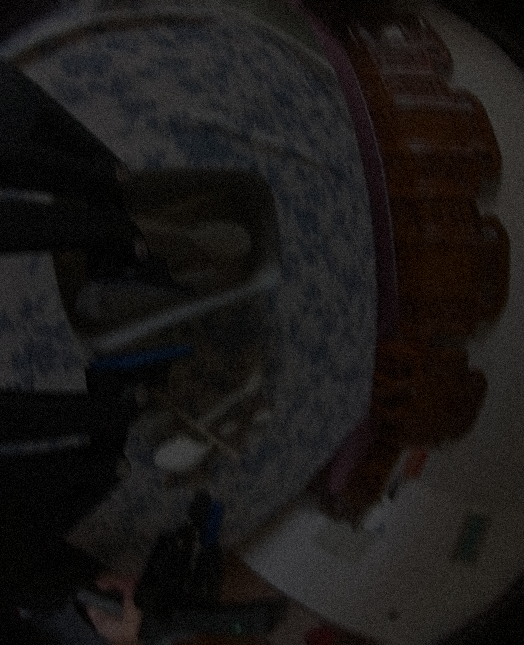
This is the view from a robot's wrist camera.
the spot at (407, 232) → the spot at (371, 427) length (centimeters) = 101.6
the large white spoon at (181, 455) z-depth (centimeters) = 24.6
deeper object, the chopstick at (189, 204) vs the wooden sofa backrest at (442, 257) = wooden sofa backrest
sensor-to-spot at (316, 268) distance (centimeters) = 39.3
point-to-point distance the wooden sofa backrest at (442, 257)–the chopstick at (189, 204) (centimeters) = 120.3
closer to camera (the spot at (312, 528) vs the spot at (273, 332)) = spot at (273, 332)
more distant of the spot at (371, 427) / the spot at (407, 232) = spot at (371, 427)
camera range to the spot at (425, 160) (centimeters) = 75.7
